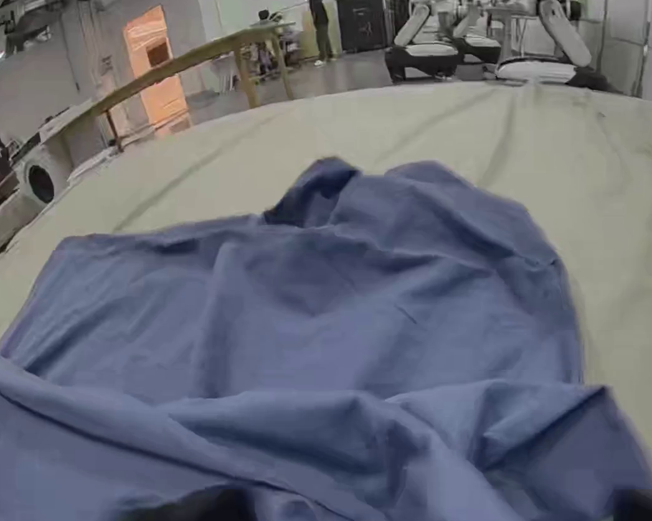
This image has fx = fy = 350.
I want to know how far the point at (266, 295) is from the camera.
0.234 m

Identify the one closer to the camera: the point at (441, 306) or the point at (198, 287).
the point at (441, 306)

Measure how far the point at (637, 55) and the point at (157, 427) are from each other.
3.533 m

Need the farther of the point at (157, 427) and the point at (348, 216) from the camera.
the point at (348, 216)

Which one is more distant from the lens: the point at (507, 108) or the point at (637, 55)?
the point at (637, 55)

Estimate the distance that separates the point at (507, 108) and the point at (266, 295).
0.507 m

